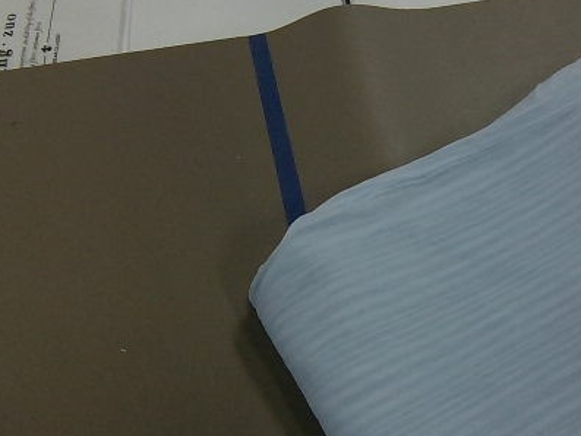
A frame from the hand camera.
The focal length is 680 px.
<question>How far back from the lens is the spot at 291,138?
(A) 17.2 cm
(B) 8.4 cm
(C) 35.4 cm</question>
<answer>C</answer>
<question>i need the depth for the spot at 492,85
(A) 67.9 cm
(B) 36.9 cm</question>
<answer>B</answer>
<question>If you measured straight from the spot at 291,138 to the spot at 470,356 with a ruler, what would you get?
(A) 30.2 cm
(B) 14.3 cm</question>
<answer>B</answer>
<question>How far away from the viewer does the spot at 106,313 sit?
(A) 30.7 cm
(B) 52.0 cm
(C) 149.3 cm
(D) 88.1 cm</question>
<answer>A</answer>
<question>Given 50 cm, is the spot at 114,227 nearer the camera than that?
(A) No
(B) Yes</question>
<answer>B</answer>
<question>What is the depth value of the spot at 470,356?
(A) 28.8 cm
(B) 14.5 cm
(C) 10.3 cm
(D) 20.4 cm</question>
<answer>A</answer>
